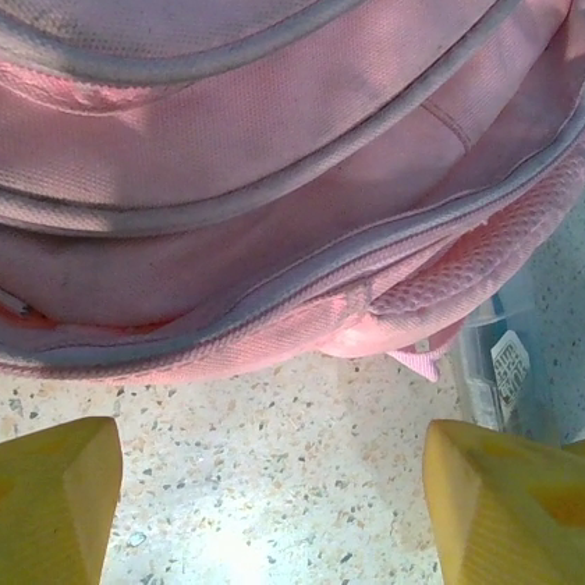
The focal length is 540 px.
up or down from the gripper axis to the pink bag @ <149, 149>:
up
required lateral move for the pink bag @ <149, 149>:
left
